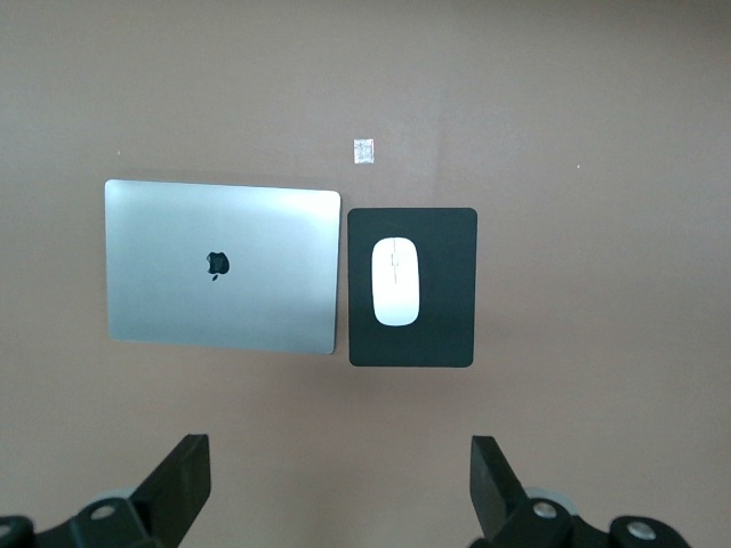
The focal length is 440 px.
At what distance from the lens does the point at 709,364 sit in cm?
56.9

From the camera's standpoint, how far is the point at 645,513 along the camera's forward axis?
1.969 feet

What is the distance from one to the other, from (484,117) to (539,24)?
122mm

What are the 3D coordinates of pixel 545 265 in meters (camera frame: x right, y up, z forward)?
(0.224, 0.017, 0.560)

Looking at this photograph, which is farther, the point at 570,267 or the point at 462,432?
the point at 462,432

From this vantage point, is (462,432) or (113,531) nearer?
(113,531)

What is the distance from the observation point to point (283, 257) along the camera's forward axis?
0.56 meters

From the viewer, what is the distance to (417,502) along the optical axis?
613mm

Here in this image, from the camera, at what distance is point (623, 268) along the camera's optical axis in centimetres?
55.6

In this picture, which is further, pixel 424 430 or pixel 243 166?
pixel 424 430

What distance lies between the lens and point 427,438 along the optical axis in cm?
59.9

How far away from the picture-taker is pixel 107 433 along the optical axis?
61.9 cm

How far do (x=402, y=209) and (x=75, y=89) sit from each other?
0.44m

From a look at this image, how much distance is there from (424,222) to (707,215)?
35.0 cm

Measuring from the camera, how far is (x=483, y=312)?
572 millimetres

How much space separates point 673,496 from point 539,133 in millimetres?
518

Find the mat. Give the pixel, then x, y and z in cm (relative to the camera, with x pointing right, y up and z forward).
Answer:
(446, 332), at (10.0, -7.0, 57.7)

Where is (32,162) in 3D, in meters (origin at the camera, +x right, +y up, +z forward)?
(-0.438, 0.151, 0.570)
